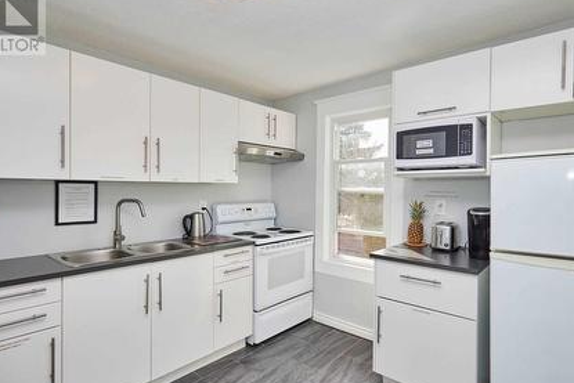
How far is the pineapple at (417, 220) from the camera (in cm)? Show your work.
Endpoints: (417, 200), (414, 246)
True size ≈ 37.9 cm
Apparent size = √((417 - 414)² + (246 - 200)²) = 46 px
Focal length ≈ 310 px
Depth = focal length · true size / apparent size = 310 · 37.9 / 46 = 255.4 cm
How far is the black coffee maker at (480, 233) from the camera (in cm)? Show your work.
Endpoints: (478, 206), (478, 258)
True size ≈ 34.7 cm
Apparent size = 258 - 206 = 52 px
Depth = focal length · true size / apparent size = 310 · 34.7 / 52 = 206.9 cm
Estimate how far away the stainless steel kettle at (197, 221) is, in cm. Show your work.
Endpoints: (202, 207), (202, 237)
True size ≈ 27.8 cm
Apparent size = 237 - 207 = 30 px
Depth = focal length · true size / apparent size = 310 · 27.8 / 30 = 287.3 cm
